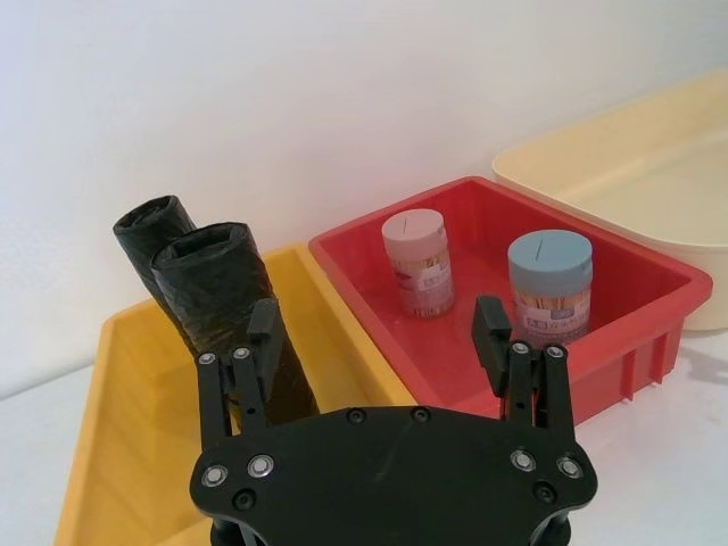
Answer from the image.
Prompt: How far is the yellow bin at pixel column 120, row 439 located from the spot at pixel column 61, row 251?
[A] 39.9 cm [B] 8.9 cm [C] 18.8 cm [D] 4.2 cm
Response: C

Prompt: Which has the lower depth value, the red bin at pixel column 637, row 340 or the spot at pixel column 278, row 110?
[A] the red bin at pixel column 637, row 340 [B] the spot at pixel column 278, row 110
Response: A

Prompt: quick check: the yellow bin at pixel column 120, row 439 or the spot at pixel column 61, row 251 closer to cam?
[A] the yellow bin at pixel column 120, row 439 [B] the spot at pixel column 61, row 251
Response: A

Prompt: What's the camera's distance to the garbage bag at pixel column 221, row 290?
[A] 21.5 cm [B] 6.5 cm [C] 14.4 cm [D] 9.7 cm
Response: A

